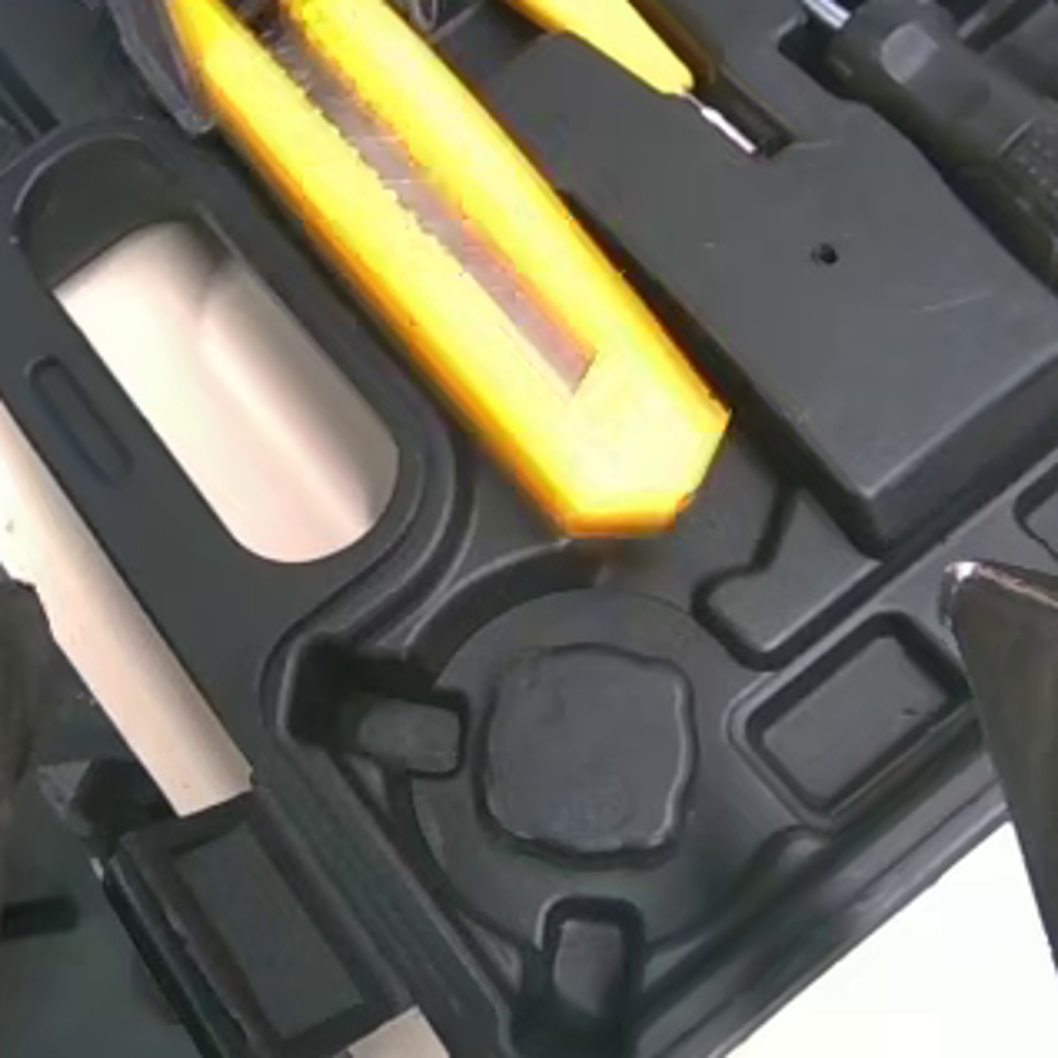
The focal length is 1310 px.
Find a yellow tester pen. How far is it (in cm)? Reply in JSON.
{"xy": [347, 111], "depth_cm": 18.7}
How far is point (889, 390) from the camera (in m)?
0.170
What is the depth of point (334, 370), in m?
0.202
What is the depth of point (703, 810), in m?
0.158
